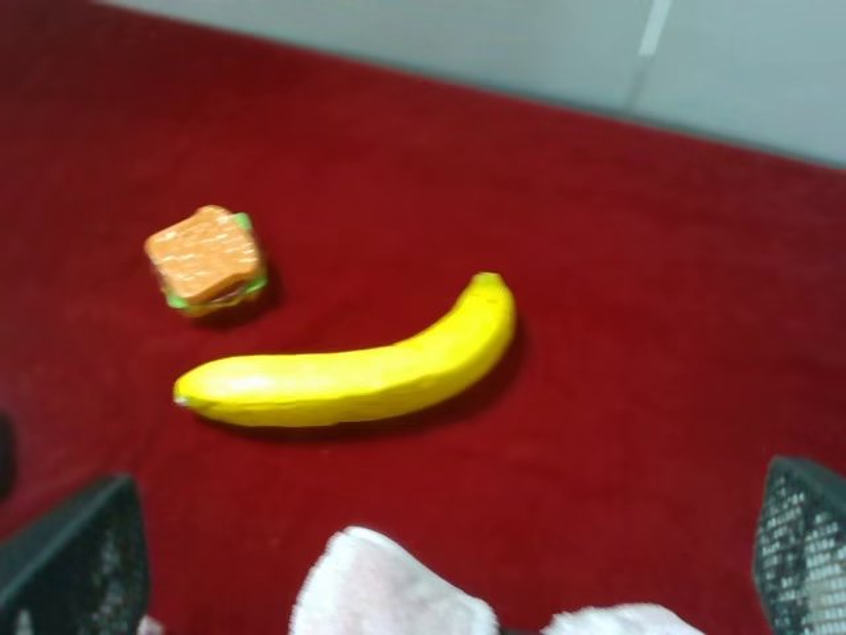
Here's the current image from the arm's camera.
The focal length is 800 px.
Question: Can I get the width of the orange sandwich toy in metres? Leave out the unit.
Answer: 0.057

Question: Depth-wise, the banana or the pink plush cloth: which comes first?
Answer: pink plush cloth

Question: I'd like the distance from the camera to the orange sandwich toy. (Unit: metres) Leave out the unit.
Answer: 0.447

